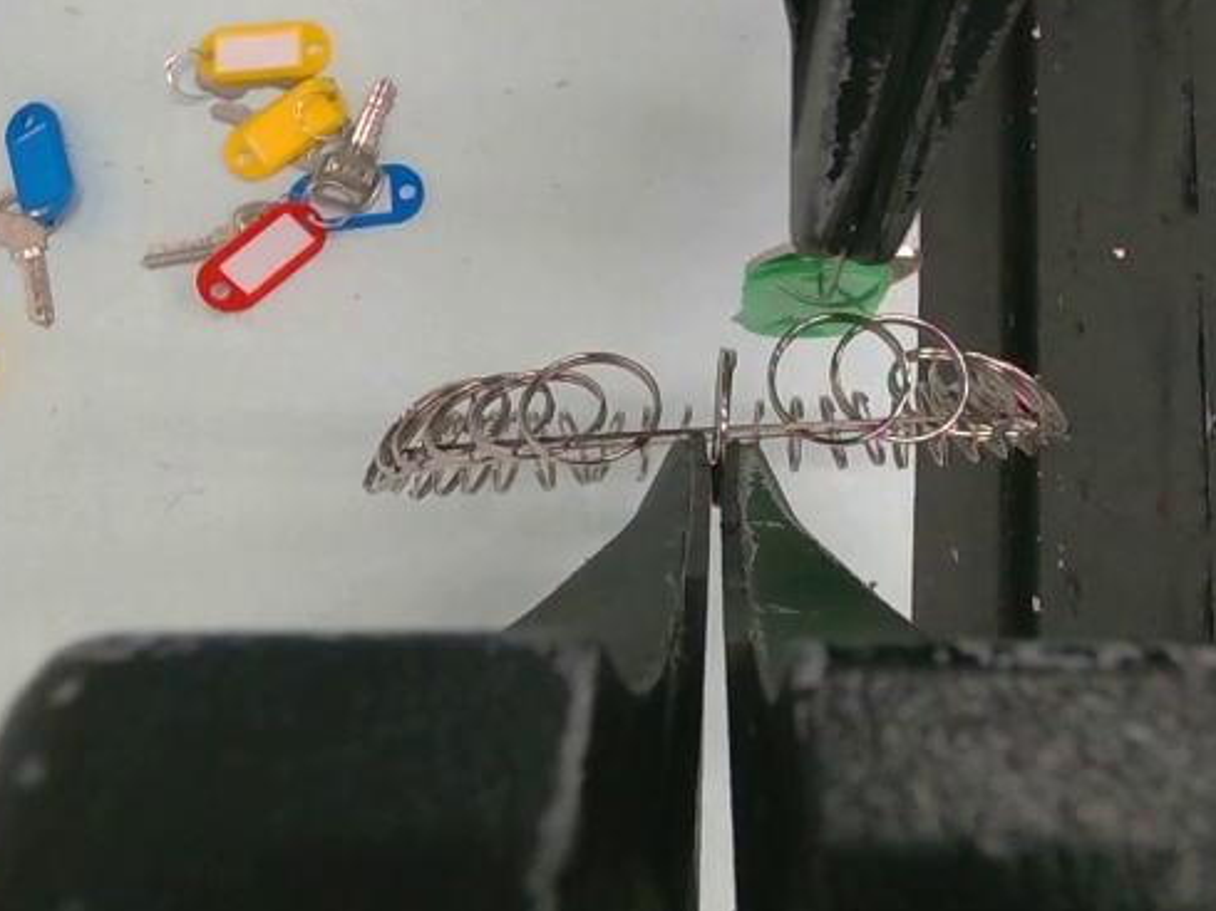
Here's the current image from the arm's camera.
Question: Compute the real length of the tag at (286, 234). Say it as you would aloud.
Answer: Five centimetres

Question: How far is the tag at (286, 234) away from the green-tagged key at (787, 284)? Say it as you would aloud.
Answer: Twenty-six centimetres

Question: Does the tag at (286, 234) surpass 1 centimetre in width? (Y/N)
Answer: Y

